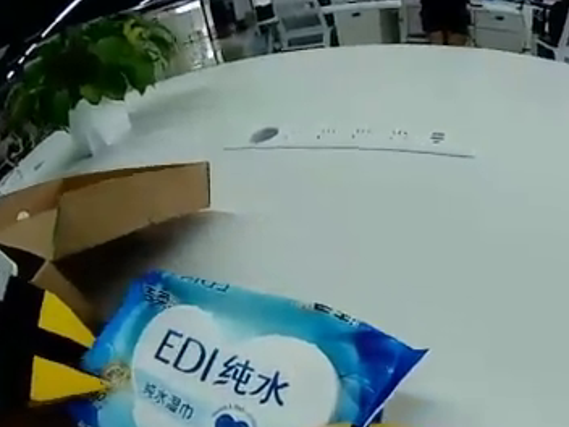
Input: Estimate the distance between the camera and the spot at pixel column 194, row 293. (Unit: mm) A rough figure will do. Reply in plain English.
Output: The depth of the spot at pixel column 194, row 293 is 182 millimeters.
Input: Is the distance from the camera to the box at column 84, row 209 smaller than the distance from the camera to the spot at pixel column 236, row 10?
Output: yes
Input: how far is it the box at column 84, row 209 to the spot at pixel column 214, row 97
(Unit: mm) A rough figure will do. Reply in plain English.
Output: Straight-line distance, the box at column 84, row 209 to the spot at pixel column 214, row 97: 569 millimeters.
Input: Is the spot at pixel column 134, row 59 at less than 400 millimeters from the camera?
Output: no
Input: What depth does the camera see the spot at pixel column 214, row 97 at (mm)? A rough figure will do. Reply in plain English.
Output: The camera sees the spot at pixel column 214, row 97 at a depth of 694 millimeters.
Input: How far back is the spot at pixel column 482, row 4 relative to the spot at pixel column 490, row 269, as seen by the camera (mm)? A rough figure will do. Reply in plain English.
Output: Relative to the spot at pixel column 490, row 269, the spot at pixel column 482, row 4 is further back by 1968 millimeters.
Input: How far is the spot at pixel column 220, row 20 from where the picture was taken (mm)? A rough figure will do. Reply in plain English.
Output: Looking through the camera, the spot at pixel column 220, row 20 is about 5199 millimeters away.
